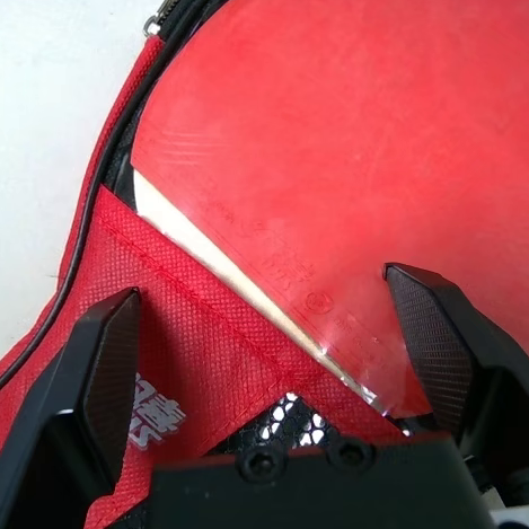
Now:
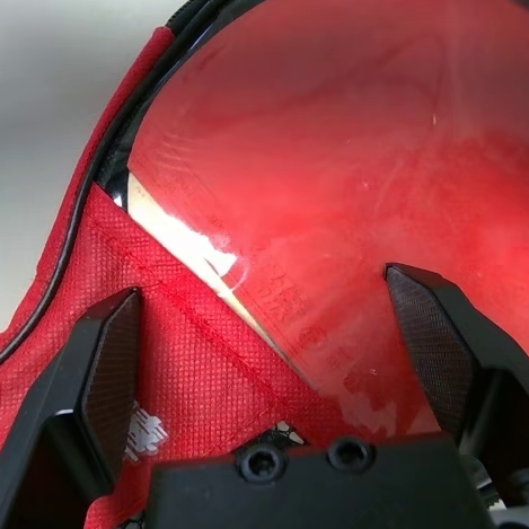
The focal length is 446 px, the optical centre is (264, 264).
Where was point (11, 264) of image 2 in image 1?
[42, 271]
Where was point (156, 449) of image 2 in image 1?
[176, 429]
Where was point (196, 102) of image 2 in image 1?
[194, 104]
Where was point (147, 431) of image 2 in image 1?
[166, 413]
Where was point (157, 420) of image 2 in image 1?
[174, 402]
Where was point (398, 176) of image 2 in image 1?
[397, 149]
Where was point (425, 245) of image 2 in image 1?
[431, 213]
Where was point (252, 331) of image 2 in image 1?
[255, 311]
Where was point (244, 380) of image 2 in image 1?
[251, 358]
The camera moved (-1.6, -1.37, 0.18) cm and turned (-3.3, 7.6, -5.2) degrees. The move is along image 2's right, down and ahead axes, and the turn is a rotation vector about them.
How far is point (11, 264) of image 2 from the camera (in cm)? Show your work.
Same point in image 1: (42, 271)
Lens distortion: small
Corrected for the turn = (42, 271) rotated by (3.3, -7.6, 5.2) degrees = (-37, 220)
Disparity in x = -37 - 11 = -48 px
Pixels from centre = -37 - 264 = -301 px
Depth = (focal length * move right - pixels from centre * move ahead) / disparity = (446 * (-1.6) - (-301) * 0.18) / (-48) = (-713.6 - (-54.18)) / (-48) = -659.42 / (-48) = 13.7 cm
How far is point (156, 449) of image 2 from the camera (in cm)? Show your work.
Same point in image 1: (176, 429)
Lens distortion: small
Corrected for the turn = (176, 429) rotated by (3.3, -7.6, 5.2) degrees = (101, 395)
Disparity in x = 101 - 156 = -55 px
Pixels from centre = 101 - 264 = -163 px
Depth = (focal length * move right - pixels from centre * move ahead) / disparity = (446 * (-1.6) - (-163) * 0.18) / (-55) = (-713.6 - (-29.34)) / (-55) = -684.26 / (-55) = 12.4 cm
